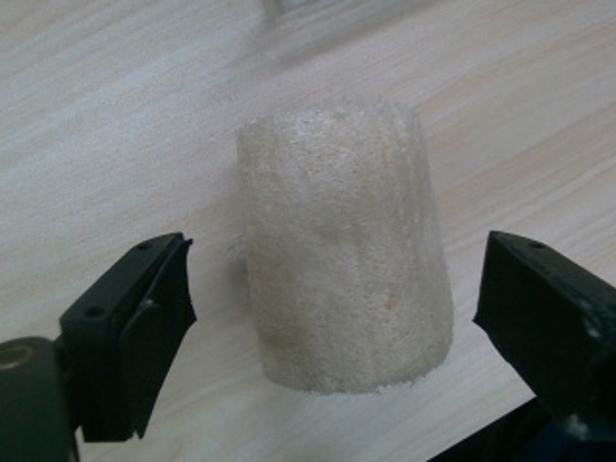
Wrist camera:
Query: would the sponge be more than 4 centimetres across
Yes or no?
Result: Yes
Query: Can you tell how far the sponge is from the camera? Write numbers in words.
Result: Eleven centimetres
